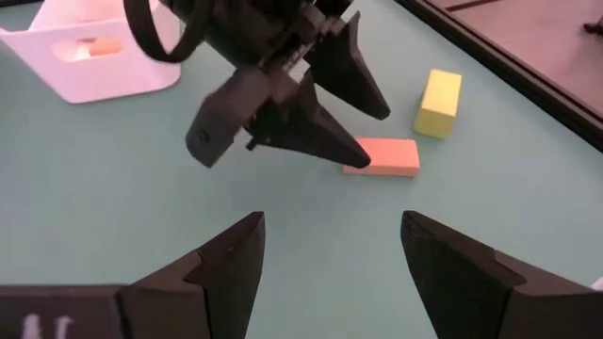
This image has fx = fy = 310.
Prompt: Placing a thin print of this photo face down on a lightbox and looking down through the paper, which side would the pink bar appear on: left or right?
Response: left

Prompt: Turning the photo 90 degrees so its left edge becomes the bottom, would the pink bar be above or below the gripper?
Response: above

